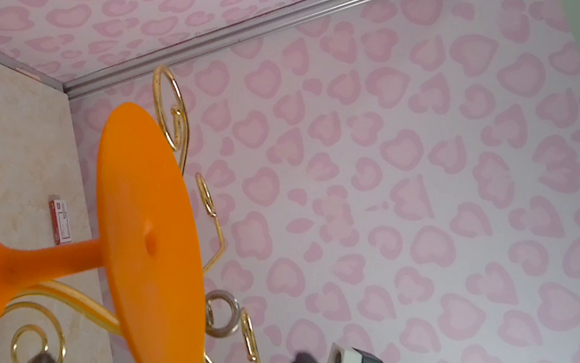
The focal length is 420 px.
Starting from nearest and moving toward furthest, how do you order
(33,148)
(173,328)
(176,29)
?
(173,328), (33,148), (176,29)

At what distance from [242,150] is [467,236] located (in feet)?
1.37

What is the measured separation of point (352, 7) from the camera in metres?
0.85

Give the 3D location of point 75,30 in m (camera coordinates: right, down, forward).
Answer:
(-0.358, -0.238, 0.617)

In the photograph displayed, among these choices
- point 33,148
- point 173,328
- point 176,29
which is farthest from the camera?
point 176,29

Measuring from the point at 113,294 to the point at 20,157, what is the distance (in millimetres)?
620

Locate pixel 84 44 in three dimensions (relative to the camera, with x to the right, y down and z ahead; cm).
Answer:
(-36.9, -23.2, 67.0)

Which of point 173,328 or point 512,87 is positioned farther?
point 512,87

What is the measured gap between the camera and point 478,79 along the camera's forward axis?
33.89 inches

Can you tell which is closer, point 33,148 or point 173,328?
point 173,328

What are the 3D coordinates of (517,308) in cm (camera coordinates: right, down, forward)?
(35.8, 19.2, 86.0)

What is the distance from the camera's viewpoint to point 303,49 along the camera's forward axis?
84.9cm

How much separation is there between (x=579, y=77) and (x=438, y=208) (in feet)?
1.02

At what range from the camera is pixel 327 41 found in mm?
851

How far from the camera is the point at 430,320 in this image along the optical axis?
85.4 centimetres

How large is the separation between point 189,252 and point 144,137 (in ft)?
0.14

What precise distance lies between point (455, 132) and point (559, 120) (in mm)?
160

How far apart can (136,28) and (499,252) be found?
0.73 m

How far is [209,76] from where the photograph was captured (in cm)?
84.3

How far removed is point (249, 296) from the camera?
844mm

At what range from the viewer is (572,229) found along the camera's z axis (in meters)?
0.86

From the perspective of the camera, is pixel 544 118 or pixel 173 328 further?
pixel 544 118

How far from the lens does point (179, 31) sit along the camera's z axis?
0.76 m
